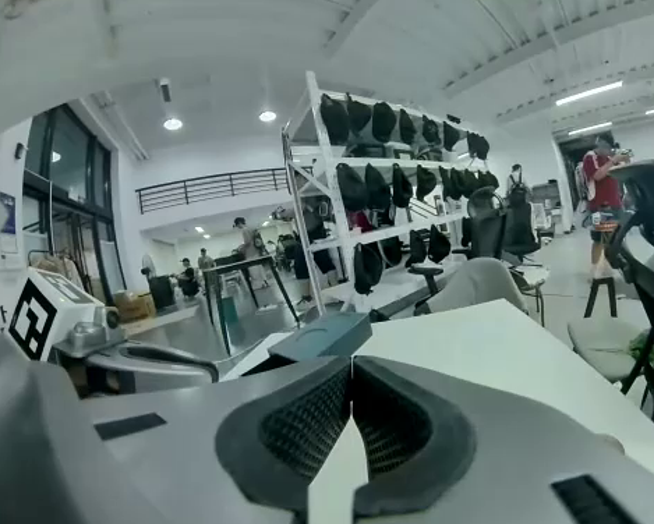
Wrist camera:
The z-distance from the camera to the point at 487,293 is 889 mm.
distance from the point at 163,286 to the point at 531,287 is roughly 6164 mm
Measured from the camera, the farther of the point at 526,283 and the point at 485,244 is the point at 526,283.
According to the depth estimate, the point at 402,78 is 2102 mm from the camera.
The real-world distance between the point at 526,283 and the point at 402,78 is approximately 2796 mm.
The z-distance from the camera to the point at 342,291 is 1496 mm.
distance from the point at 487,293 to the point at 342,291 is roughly 926 mm
